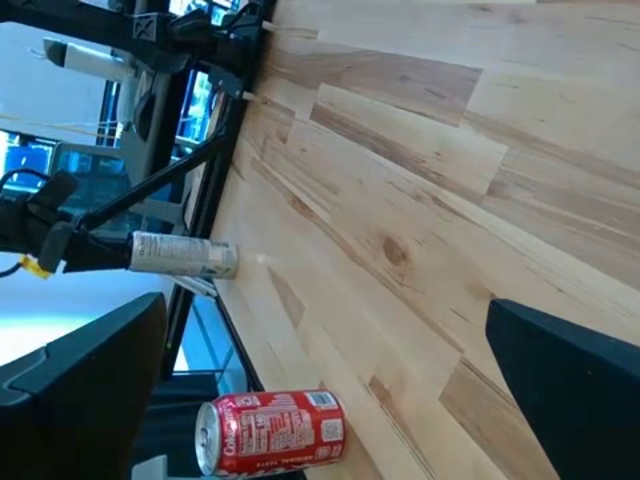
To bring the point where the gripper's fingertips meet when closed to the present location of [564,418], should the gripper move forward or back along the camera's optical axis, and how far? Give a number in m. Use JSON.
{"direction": "back", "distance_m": 0.024}

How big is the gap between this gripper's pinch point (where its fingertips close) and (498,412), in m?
0.214

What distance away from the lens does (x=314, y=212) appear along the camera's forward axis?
49.0 cm

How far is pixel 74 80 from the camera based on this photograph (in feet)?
7.878

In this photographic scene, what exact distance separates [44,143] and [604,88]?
3.094 m

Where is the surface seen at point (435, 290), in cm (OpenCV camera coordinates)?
(8.6, 3.7, 32.8)

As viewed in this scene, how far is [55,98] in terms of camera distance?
2410 mm

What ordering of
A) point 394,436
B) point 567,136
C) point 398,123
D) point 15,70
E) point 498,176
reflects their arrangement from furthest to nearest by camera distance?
point 15,70, point 398,123, point 394,436, point 498,176, point 567,136

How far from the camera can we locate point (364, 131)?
0.427 metres

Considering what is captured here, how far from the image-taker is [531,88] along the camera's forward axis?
0.282 m

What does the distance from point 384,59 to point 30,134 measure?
107.70 inches

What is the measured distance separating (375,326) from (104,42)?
0.536 metres

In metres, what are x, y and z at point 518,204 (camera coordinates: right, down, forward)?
(0.125, -0.022, 0.280)

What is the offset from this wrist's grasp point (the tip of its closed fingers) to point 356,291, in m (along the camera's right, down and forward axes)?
(0.030, 0.029, 0.297)

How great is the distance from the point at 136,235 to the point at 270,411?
35.9cm

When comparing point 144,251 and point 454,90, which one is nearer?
point 454,90

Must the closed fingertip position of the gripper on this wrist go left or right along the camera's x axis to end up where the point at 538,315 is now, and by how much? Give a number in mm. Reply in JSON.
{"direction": "right", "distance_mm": 44}

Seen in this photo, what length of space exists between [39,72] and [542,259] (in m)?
2.835

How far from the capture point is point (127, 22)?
588 millimetres

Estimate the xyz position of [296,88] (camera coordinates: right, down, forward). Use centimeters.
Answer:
(-3.1, -19.8, 56.3)

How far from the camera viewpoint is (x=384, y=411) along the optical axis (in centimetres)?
35.6

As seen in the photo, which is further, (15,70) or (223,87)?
(15,70)

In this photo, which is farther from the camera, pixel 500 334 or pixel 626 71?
pixel 626 71

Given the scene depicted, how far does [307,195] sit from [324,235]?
0.215 feet

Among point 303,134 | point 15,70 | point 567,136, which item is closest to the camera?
point 567,136

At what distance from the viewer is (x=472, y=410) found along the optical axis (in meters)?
0.288

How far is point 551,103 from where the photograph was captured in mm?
270
